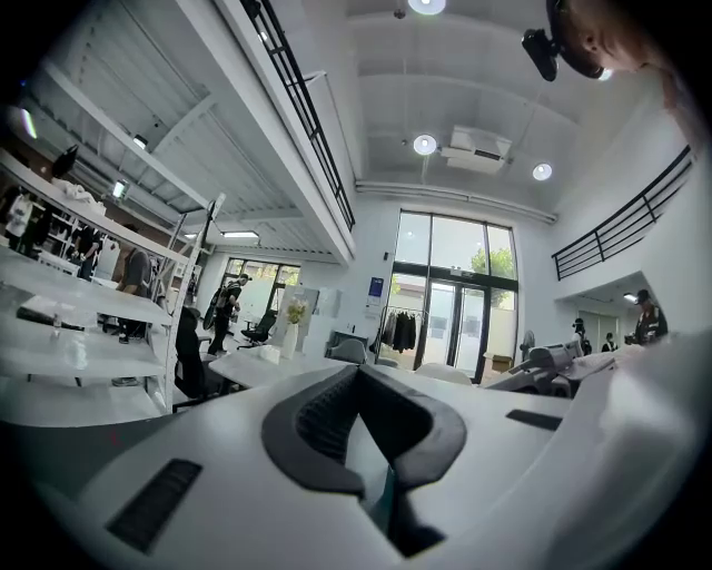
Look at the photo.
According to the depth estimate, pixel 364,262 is 4.25 m from the camera.
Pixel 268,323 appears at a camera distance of 3.99 m.
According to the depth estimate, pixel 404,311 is 3.89 m from the camera.
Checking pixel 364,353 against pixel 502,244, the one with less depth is pixel 364,353.
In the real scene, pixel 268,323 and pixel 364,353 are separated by 3.01 m, point to point.
